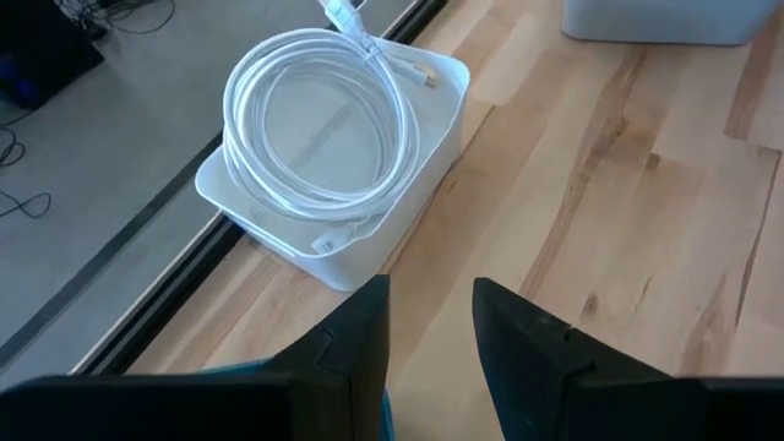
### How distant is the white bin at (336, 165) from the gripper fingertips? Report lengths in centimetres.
27.6 cm

